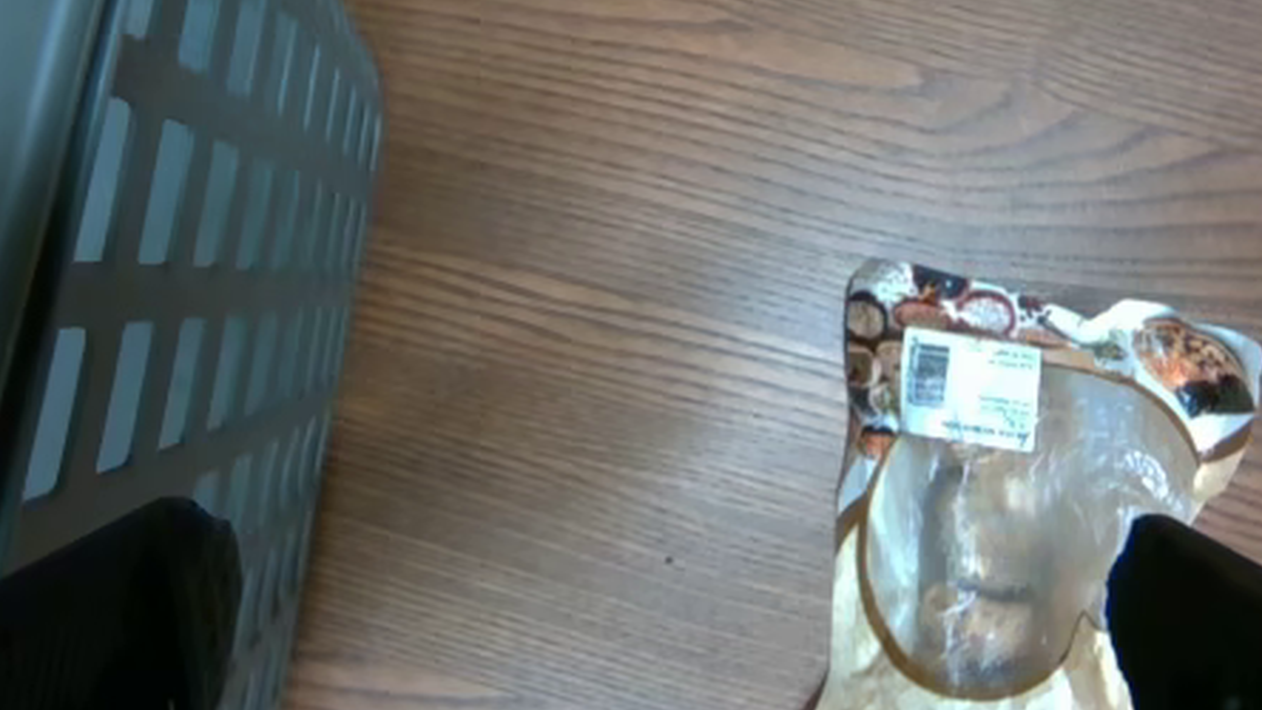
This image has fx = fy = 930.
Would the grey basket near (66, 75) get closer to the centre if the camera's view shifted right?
no

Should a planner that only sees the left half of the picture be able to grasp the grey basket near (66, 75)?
yes

